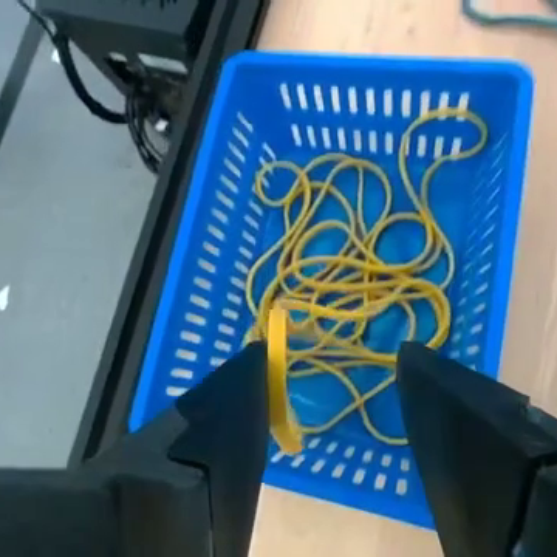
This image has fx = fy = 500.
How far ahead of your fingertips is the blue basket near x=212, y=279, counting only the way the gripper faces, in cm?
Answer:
Approximately 9.0 cm
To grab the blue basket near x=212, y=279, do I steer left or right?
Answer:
Left
